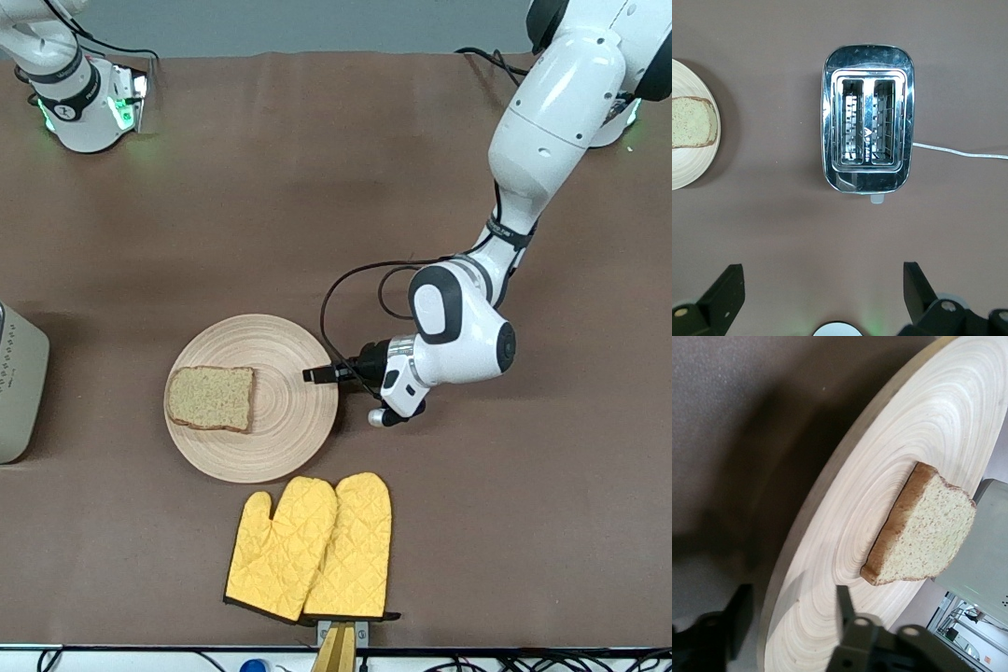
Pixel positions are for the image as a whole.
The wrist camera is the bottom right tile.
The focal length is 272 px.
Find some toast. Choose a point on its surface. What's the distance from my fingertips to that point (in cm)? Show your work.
Where the fingertips would meet: pixel (793, 609), depth ≈ 16.4 cm
Toast: pixel (927, 528), depth ≈ 26.1 cm
Forward = object depth - fingertip depth = 26.1 - 16.4 = 9.7 cm
Right of the fingertips ≈ 12.3 cm
Down from the fingertips ≈ -4.1 cm
Straight-line distance = √(forward² + right² + down²) = √(9.7² + 12.3² + (-4.1)²) = 16.2 cm
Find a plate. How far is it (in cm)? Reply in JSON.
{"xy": [864, 511], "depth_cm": 20.6}
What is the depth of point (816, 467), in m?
0.161
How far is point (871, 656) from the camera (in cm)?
9.3
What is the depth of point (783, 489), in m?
0.149
